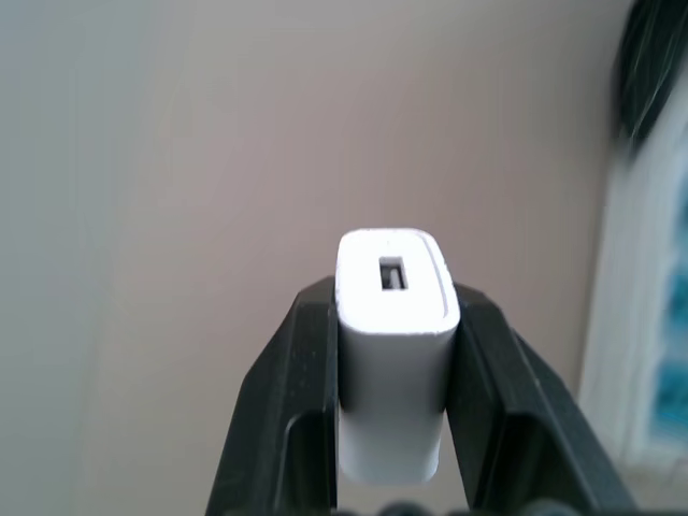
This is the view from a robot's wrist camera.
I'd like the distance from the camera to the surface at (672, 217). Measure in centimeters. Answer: About 18.8 cm.
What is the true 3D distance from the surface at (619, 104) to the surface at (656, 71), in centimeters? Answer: About 2.9 cm.
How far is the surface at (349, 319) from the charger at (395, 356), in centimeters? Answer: About 1.0 cm.
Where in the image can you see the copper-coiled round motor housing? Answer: Not found.
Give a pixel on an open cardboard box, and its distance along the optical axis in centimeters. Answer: Not found.
